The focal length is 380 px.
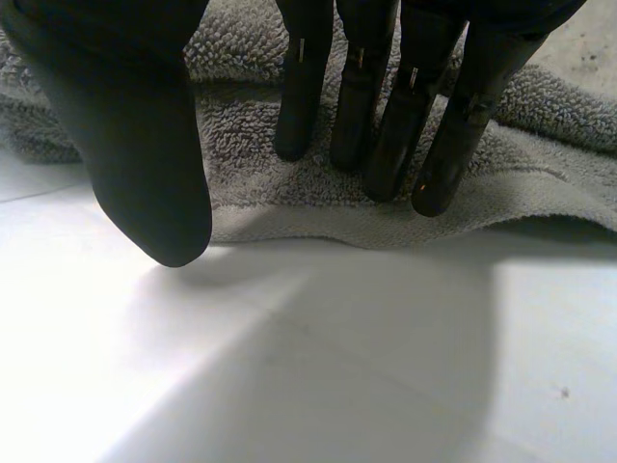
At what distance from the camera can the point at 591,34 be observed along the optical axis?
45.2cm

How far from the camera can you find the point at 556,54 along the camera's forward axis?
475mm

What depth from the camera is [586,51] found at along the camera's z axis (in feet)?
1.510

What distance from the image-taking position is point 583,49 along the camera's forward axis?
0.461 metres
